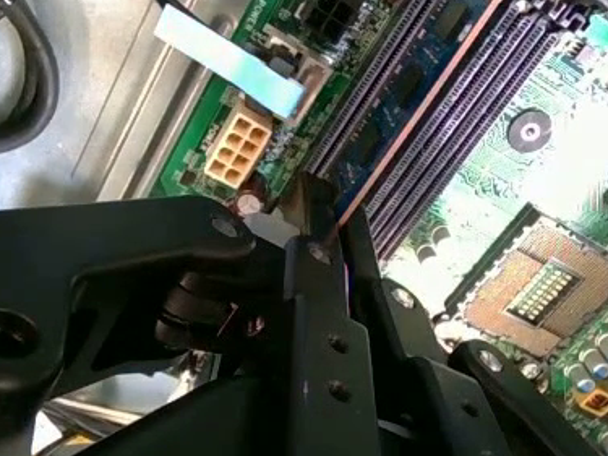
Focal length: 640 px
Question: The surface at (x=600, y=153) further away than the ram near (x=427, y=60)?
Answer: Yes.

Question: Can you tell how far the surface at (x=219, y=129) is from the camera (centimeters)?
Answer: Depth: 16.8 centimetres.

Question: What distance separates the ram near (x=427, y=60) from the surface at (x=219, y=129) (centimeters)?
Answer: 5.6 centimetres or so.

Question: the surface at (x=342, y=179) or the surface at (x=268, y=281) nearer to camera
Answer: Looks like the surface at (x=268, y=281).

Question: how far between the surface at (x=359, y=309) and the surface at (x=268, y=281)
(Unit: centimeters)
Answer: I'd say 1.9 centimetres.

